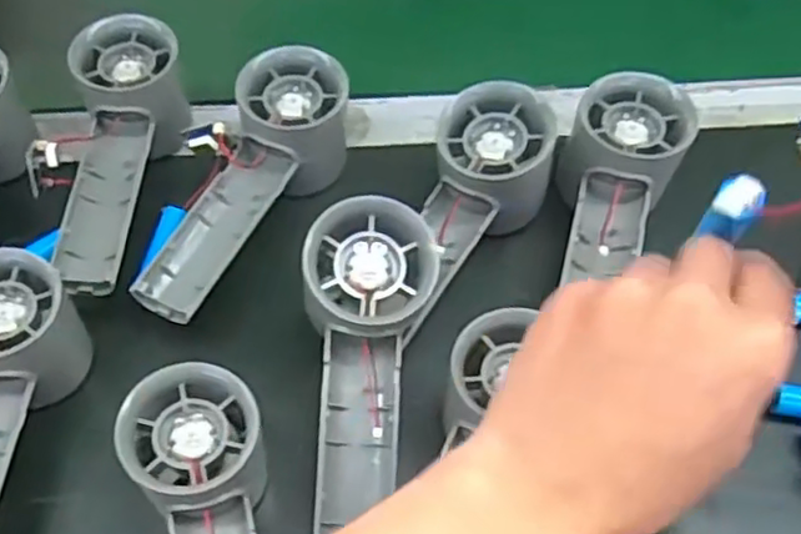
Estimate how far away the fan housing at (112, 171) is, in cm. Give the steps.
Endpoints: (129, 13), (110, 294)
Physical size ≈ 15.2 cm
Size in pixels = √((129 − 110)² + (294 − 13)²) = 282 px
Focal length ≈ 780 px
Distance = focal length × physical size / size in pixels = 780 × 15.2 / 282 = 42.0 cm
